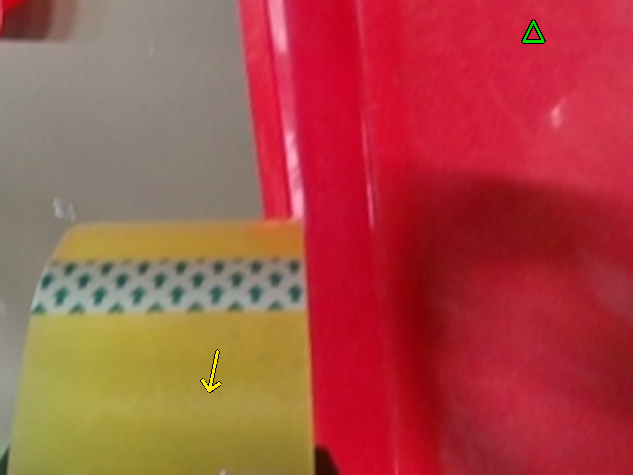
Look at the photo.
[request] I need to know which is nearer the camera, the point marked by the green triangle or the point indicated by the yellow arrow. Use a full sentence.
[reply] When the point marked by the green triangle and the point indicated by the yellow arrow are compared by distance to the camera, the closer is the point indicated by the yellow arrow.
